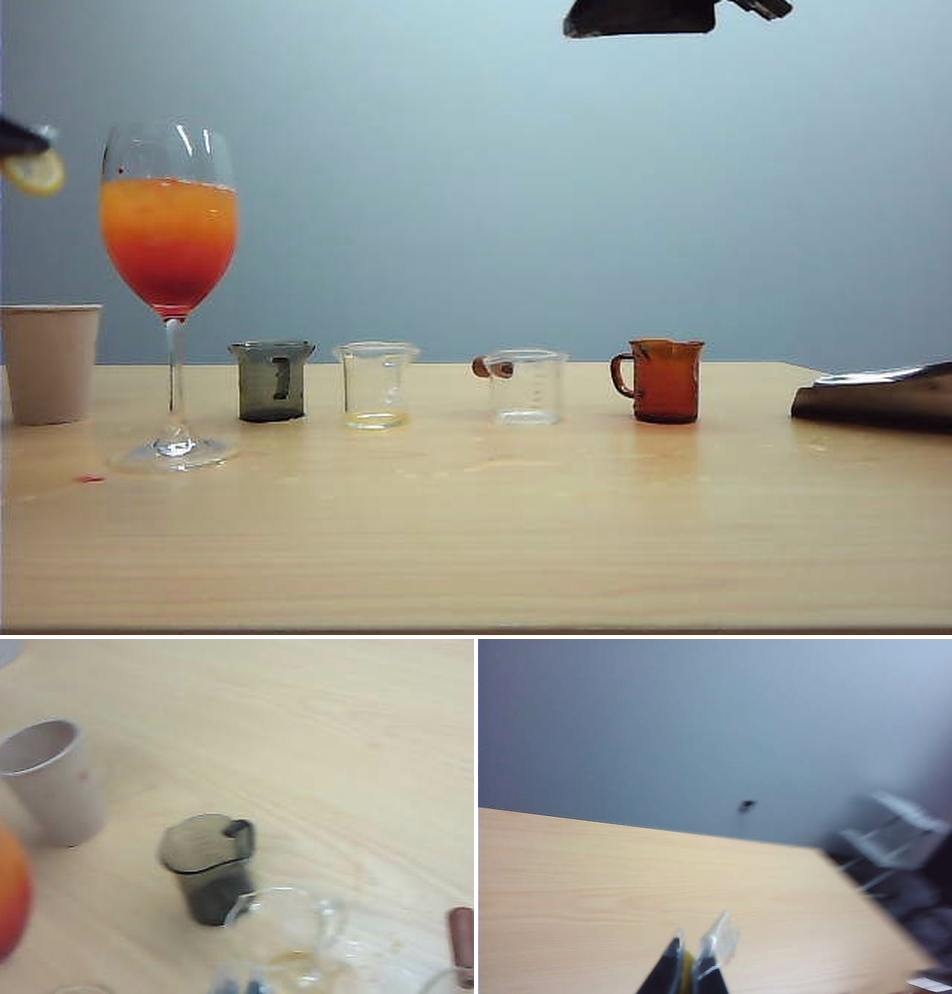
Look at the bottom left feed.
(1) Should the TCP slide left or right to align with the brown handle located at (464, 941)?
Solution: Right
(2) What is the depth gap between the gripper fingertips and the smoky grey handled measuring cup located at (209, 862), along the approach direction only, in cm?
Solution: 27.3 cm
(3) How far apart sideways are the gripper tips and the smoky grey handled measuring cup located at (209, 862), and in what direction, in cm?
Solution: 6.2 cm left
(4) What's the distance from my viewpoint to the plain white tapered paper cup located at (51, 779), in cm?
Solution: 49.3 cm
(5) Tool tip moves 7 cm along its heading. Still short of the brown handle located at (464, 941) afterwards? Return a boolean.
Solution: True
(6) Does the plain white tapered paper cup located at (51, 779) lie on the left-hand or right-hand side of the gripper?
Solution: Left
